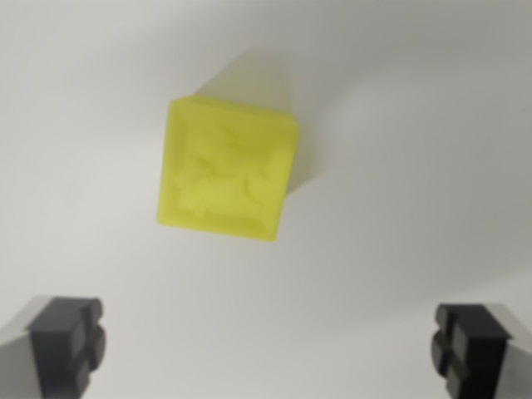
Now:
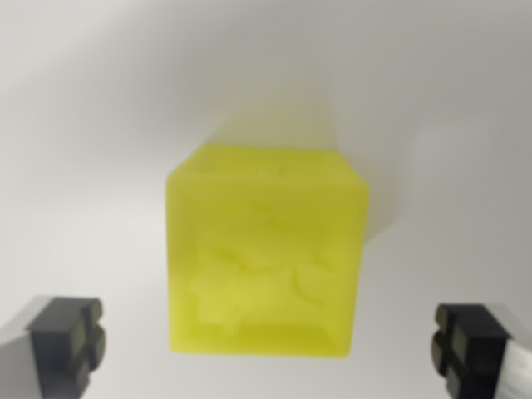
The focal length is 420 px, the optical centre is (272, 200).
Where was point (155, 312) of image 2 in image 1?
[141, 219]
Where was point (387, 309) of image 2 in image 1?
[313, 237]
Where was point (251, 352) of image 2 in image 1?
[210, 230]
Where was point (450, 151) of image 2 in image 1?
[368, 125]
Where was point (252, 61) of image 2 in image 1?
[235, 41]
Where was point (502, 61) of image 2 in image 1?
[408, 65]
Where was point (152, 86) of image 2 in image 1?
[162, 48]
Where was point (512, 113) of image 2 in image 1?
[412, 103]
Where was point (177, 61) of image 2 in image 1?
[182, 33]
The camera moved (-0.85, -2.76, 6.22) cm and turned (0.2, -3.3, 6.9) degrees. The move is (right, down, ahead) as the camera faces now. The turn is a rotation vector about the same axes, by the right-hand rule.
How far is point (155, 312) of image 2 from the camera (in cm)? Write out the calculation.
Match in image 1: (141, 219)
Lens distortion: small
Corrected for the turn = (141, 219) rotated by (-0.2, 3.3, -6.9) degrees = (170, 234)
Parallax in y = 234 − 312 = -78 px
Pixels from centre = 234 − 200 = 34 px
Depth = (focal length × move down − pixels from centre × move ahead) / parallax = (420 × (-2.76) − 34 × 6.22) / (-78) = (-1159.2 − 211.48) / (-78) = -1370.68 / (-78) = 17.6 cm
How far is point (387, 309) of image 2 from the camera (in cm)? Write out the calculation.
Match in image 1: (313, 237)
Lens distortion: small
Corrected for the turn = (313, 237) rotated by (-0.2, 3.3, -6.9) degrees = (342, 232)
Parallax in y = 232 − 309 = -77 px
Pixels from centre = 232 − 200 = 32 px
Depth = (focal length × move down − pixels from centre × move ahead) / parallax = (420 × (-2.76) − 32 × 6.22) / (-77) = (-1159.2 − 199.04) / (-77) = -1358.24 / (-77) = 17.6 cm
